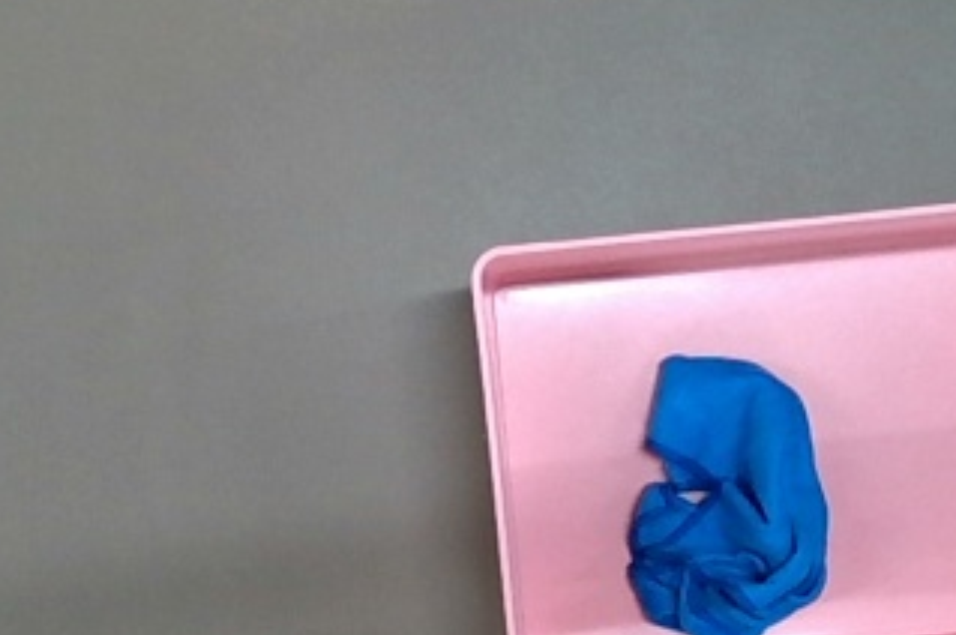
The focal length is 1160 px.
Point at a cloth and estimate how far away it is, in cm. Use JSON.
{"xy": [732, 528], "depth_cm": 62.2}
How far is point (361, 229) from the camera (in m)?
0.622
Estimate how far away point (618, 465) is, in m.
0.640
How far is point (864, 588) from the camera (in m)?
0.646
